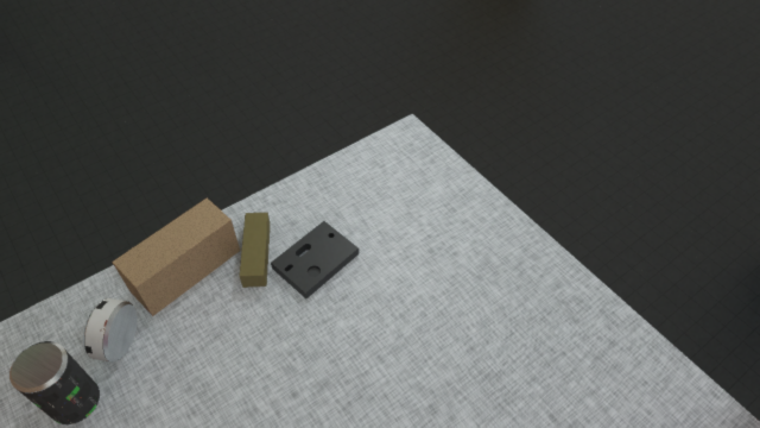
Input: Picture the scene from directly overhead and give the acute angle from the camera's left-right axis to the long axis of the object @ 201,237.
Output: 47°.
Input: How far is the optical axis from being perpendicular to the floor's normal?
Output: 52°.
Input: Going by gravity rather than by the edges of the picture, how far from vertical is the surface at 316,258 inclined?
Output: 90°.
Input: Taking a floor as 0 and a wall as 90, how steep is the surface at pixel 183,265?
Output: 90°.
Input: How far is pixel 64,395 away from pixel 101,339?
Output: 82 millimetres.
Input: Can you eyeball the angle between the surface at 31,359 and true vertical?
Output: 90°.
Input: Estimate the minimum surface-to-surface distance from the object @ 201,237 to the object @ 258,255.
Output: 9 millimetres.
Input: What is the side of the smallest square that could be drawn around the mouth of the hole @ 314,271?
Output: 21 millimetres.
